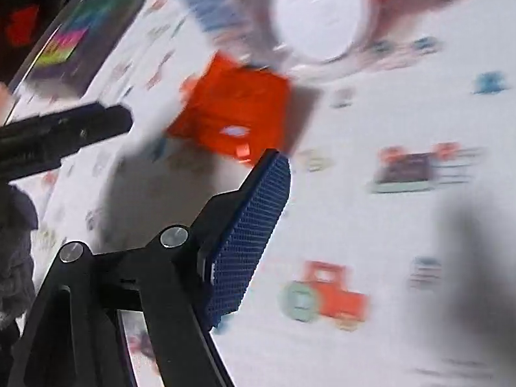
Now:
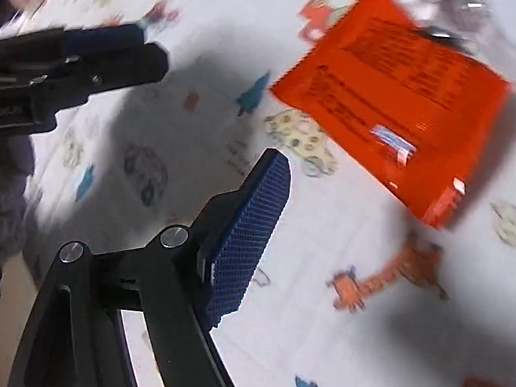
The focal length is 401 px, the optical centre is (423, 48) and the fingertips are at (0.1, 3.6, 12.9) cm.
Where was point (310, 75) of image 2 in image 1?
[188, 116]
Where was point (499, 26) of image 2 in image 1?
[292, 50]
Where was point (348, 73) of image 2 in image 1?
[209, 106]
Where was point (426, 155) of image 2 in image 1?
[254, 134]
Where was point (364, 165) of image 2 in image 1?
[223, 151]
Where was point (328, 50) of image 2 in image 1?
[196, 99]
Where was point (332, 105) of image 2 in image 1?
[203, 128]
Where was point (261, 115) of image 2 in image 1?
[166, 154]
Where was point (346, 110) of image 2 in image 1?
[211, 127]
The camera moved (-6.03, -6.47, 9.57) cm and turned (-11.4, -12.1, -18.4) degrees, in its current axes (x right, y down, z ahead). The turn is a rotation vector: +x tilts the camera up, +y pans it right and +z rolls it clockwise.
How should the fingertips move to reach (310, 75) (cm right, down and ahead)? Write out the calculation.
In image 1: (188, 116)
Lens distortion: significant, but it mostly cancels in the depth
With the camera's turn undone = (188, 116) rotated by (11.4, 12.1, 18.4) degrees = (293, -24)
Shift in y = -24 - 75 = -99 px
Pixels from centre = -24 - 48 = -72 px
Depth = (focal length * move down - pixels from centre * move ahead) / shift = (401 * (-6.47) - (-72) * 9.57) / (-99) = (-2594.47 - (-689.04)) / (-99) = -1905.43 / (-99) = 19.2 cm
Right of the camera: about -5.6 cm
Down from the camera: about 1.3 cm
From the fingertips = (right, down, depth) - fingertips = (-5.6, 1.3, 19.2) - (0.1, 3.6, 12.9) = (-5.7, -2.3, 6.3) cm
Would the fingertips close on that exact spot? no
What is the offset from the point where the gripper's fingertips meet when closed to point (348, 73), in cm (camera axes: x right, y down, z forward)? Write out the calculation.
In image 1: (209, 106)
Lens distortion: significant, but it mostly cancels in the depth
With the camera's turn undone = (209, 106) rotated by (11.4, 12.1, 18.4) degrees = (312, -27)
Shift in y = -27 - 73 = -100 px
Pixels from centre = -27 - 48 = -75 px
Depth = (focal length * move down - pixels from centre * move ahead) / shift = (401 * (-6.47) - (-75) * 9.57) / (-100) = (-2594.47 - (-717.75)) / (-100) = -1876.72 / (-100) = 18.8 cm
Right of the camera = (x - centre x) * depth / focal length = (348 - 423) * 18.8 / 401 = -3.5 cm
Down from the camera = (y - centre y) * depth / focal length = (73 - 48) * 18.8 / 401 = 1.2 cm
From the fingertips = (right, down, depth) - fingertips = (-3.5, 1.2, 18.8) - (0.1, 3.6, 12.9) = (-3.6, -2.4, 5.9) cm
Would the fingertips close on that exact spot? no
